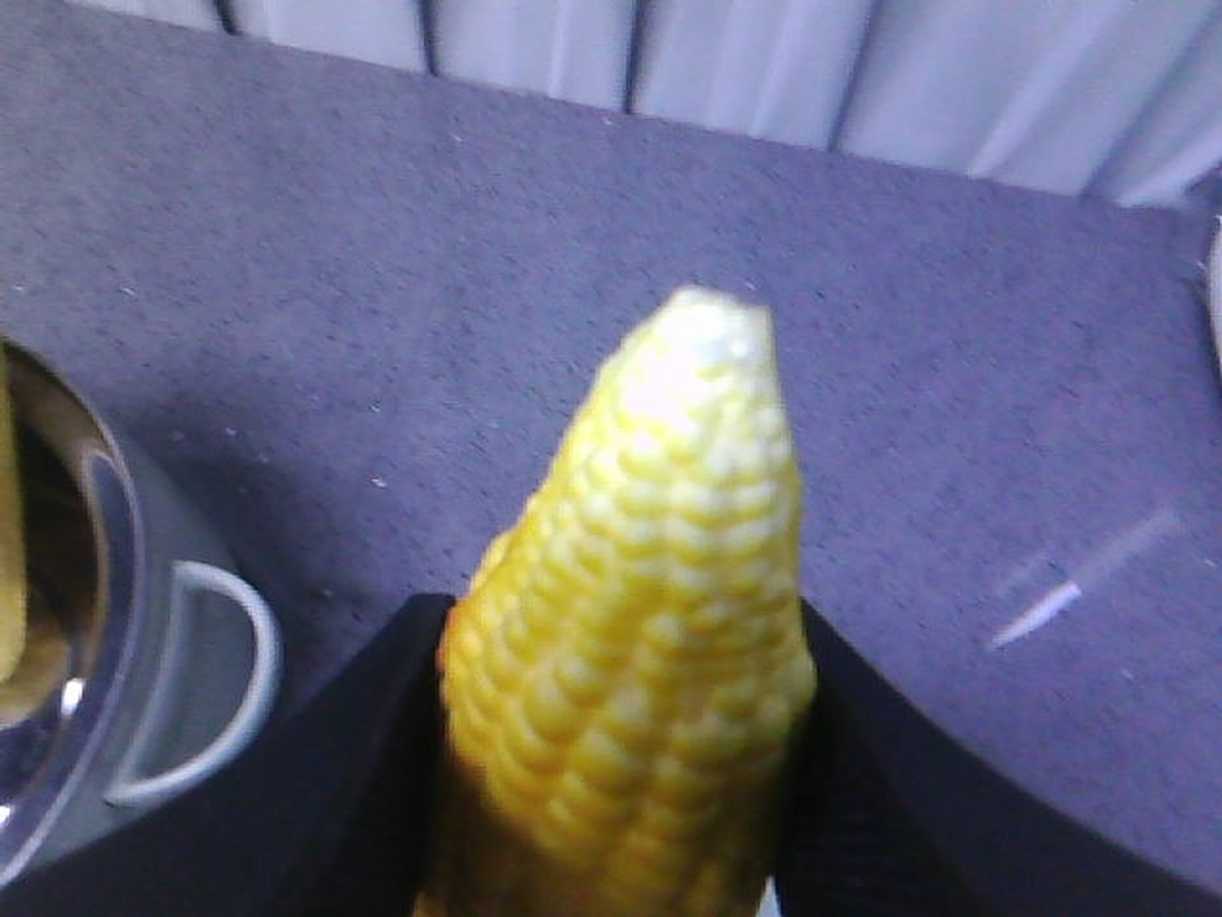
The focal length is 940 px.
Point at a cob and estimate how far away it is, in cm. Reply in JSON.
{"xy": [625, 660], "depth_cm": 8.6}
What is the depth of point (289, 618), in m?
0.42
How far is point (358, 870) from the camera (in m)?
0.07
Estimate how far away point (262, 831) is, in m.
0.07
